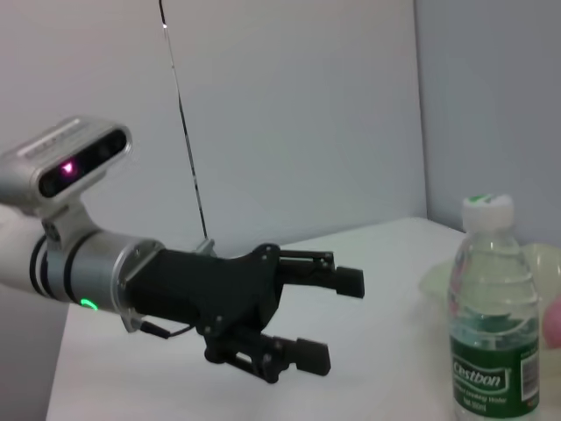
What's the distance to the bottle at pixel (492, 333) from the camera position? (Unit: inches)

13.9

From where this photo was taken, how far away is the point at (283, 65)? (Unit: inches)

33.1

If I'm looking through this camera, how far away is the point at (496, 233)? (Unit: inches)

13.8

Range to the point at (156, 309)? (Unit: inches)

14.8

If I'm looking through this camera, how far away is the point at (81, 291)? (Unit: inches)

15.3

Distance, the point at (81, 291) to the point at (138, 377)? (Unit: inches)

7.4

